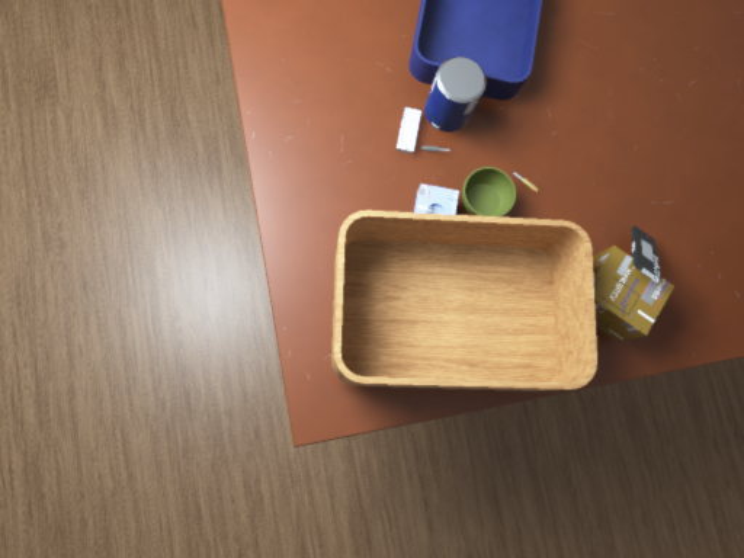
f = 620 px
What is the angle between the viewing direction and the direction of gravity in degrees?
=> 12°
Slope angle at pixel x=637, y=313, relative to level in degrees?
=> 0°
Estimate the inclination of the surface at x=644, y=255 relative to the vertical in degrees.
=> 45°
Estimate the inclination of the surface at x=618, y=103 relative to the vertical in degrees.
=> 90°
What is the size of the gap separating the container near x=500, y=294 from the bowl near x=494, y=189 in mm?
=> 27 millimeters
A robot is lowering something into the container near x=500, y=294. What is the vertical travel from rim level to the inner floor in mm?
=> 123 millimeters
